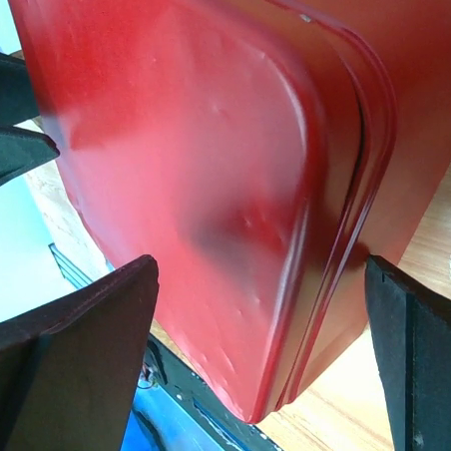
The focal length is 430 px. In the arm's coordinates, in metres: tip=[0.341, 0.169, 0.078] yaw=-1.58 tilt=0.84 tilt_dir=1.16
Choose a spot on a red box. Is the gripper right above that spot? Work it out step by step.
Red box: at (258, 97)
Where the gripper would land: (260, 265)
Error right in the image ≈ 0.021 m
Error up in the image ≈ 0.068 m
Image right, in the arm's axes = (cos(yaw), sin(yaw)) = (cos(-1.58), sin(-1.58)) = (-0.009, -1.000)
Image up, in the arm's axes = (-sin(yaw), cos(yaw)) = (1.000, -0.009)
Move = error right × image right + error up × image up = 0.021 × (-0.009, -1.000) + 0.068 × (1.000, -0.009) = (0.068, -0.022) m
New position = tip + move = (0.341, 0.169) + (0.068, -0.022) = (0.409, 0.147) m
Distance to move = √(0.068² + (-0.022)²) = 0.071 m
Lined up (within 0.02 m)? 0.071 ≥ 0.02, so no
